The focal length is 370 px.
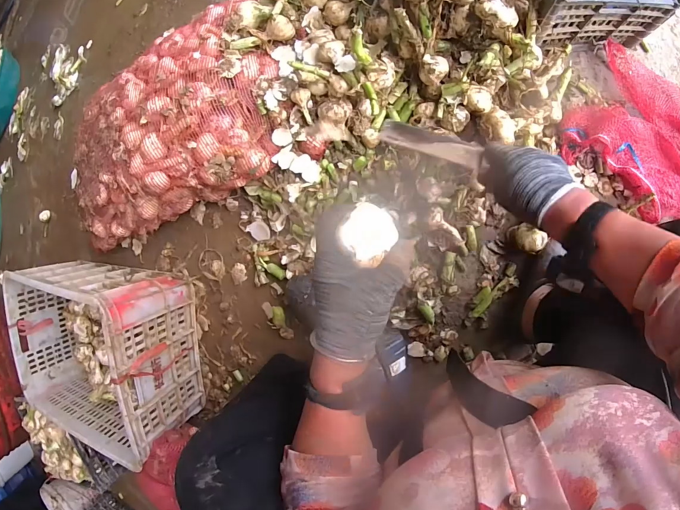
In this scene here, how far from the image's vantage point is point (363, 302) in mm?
305

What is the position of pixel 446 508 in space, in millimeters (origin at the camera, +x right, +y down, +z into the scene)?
(59, 159, 180)

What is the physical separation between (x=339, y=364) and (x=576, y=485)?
0.222 m

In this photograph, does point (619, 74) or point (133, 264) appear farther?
point (133, 264)

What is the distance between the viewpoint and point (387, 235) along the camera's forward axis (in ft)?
1.011

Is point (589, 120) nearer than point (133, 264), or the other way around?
point (589, 120)

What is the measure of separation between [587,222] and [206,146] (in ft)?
1.892

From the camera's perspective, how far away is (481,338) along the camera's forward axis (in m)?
0.655

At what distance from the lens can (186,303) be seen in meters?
0.762

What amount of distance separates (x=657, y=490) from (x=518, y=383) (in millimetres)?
182

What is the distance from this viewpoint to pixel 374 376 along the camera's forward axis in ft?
1.112

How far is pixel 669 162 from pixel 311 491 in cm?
83.2

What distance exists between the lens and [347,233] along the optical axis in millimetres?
299

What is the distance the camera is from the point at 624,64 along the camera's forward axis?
18.66 inches

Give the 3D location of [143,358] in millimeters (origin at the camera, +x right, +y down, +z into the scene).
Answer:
(-375, 181, 588)

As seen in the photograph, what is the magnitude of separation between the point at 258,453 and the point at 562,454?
312 millimetres

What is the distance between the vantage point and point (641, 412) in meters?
0.162

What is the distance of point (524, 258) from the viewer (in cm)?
60.9

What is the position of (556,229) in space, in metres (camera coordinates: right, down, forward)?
(0.218, -0.028, 0.324)

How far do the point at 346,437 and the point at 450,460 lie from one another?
4.60 inches
